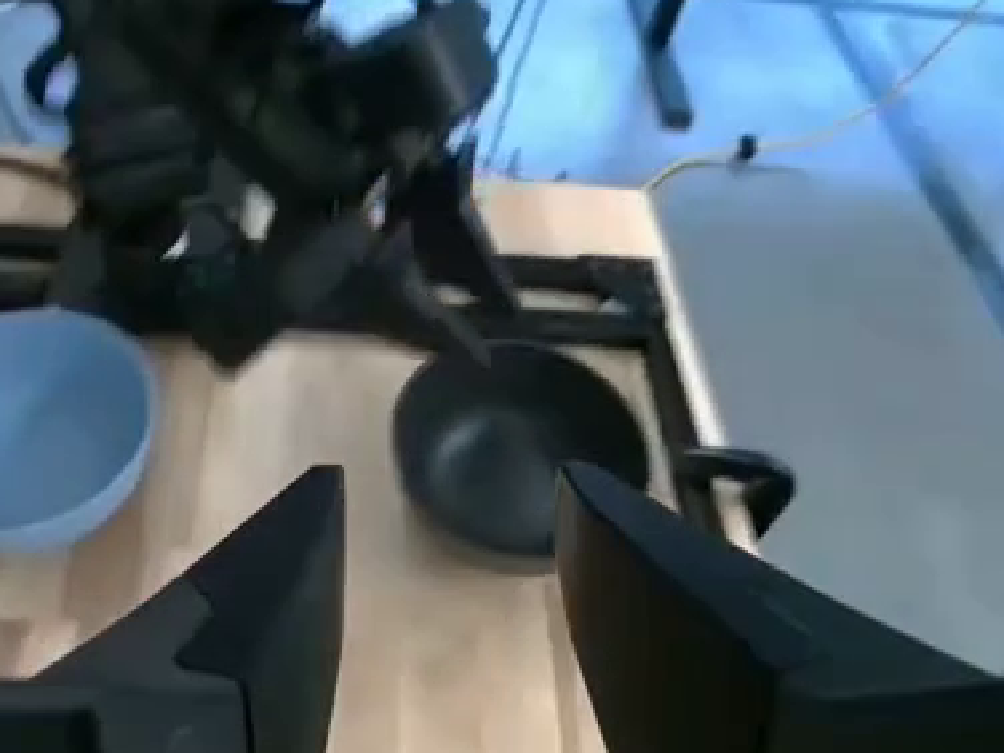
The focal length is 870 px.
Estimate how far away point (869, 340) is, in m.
1.918
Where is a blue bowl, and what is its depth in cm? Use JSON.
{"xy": [17, 417], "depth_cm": 53.8}
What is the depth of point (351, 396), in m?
0.607
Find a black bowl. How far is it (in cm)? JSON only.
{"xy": [527, 415], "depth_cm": 55.4}
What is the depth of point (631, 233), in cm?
73.8
